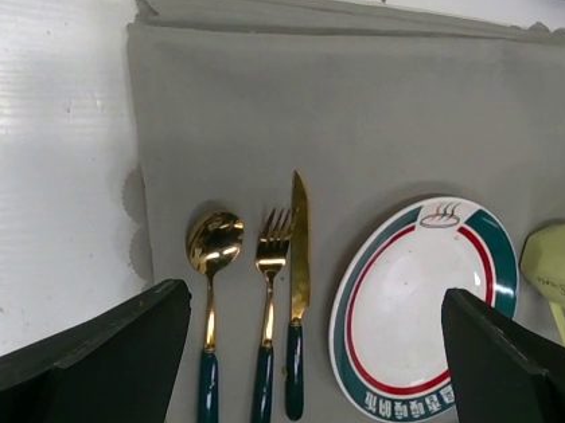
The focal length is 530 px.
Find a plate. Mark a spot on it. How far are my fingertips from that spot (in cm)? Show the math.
Where the fingertips would meet: at (312, 295), depth ~ 14.9 cm
Plate: at (427, 309), depth ~ 46.4 cm
Ahead = object depth - fingertip depth = 46.4 - 14.9 = 31.5 cm
Right of the fingertips ~ 8.8 cm
Down from the fingertips ~ 4.8 cm
Total distance = sqrt(ahead**2 + right**2 + down**2) = sqrt(31.5**2 + 8.8**2 + 4.8**2) = 33.1 cm
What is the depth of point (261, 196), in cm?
36.7
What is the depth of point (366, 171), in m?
0.405
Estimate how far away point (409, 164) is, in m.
0.422
